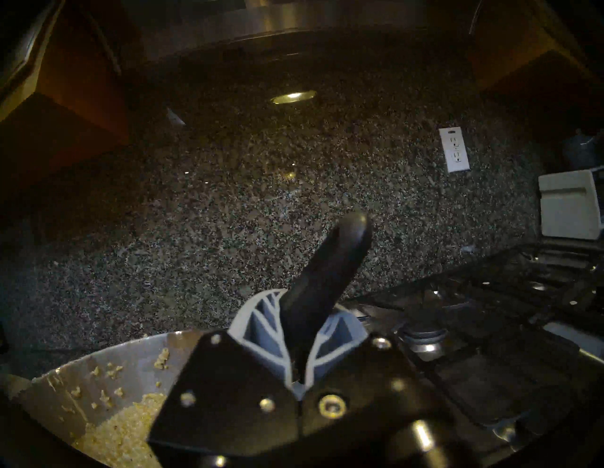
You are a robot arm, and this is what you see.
Between the spot at pixel (222, 70) and the spot at pixel (477, 335), the one more in the foreground is the spot at pixel (477, 335).
Taking depth into account, the spot at pixel (429, 274) and the spot at pixel (477, 335) are 307 mm apart.
The range from the camera to the spot at pixel (180, 173) is 478 mm.
The direct distance between the spot at pixel (495, 401) and the spot at pixel (180, 173) works out to 622 mm.
Measured from the camera, the spot at pixel (316, 29) sits behind the spot at pixel (495, 401) by 264 mm.
